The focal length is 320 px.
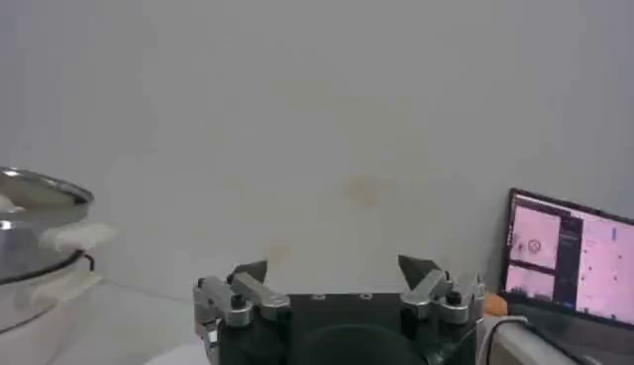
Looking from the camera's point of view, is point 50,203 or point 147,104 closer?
point 50,203

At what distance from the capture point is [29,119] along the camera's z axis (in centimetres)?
63.0

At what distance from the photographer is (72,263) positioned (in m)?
0.386

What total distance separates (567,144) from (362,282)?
0.561 metres

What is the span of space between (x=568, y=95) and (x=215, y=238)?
83.6 cm

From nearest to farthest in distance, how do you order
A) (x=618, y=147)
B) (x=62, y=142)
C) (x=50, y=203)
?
(x=50, y=203) < (x=62, y=142) < (x=618, y=147)

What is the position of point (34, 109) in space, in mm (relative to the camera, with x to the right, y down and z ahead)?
(-562, -153, 629)

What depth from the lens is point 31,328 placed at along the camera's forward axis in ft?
1.180

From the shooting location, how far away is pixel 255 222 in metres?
0.673

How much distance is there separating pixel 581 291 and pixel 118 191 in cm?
100.5

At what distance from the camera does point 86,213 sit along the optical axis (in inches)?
15.90

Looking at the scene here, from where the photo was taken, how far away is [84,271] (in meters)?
0.405

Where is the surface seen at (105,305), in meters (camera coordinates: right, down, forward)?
(-0.388, 0.215, 0.579)

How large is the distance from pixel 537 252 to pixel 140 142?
2.858 feet

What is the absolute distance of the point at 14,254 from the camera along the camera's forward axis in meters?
0.318

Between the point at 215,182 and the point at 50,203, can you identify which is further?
the point at 215,182

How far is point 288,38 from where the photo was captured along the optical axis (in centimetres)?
64.6

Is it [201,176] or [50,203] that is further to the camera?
[201,176]

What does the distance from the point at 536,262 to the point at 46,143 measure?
41.33 inches

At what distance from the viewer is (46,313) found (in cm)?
37.6

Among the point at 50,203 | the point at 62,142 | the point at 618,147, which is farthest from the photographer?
the point at 618,147

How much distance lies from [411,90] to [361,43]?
0.473ft

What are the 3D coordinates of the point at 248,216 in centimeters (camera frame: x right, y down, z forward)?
(-14.8, 6.1, 67.1)
